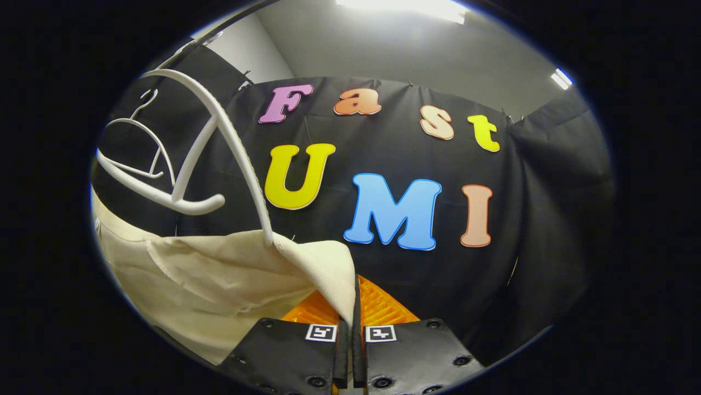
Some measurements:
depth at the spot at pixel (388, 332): 5.8 cm
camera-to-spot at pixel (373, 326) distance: 6.5 cm
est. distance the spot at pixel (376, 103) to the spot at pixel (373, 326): 92.0 cm
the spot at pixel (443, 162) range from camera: 64.8 cm
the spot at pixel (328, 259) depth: 12.3 cm
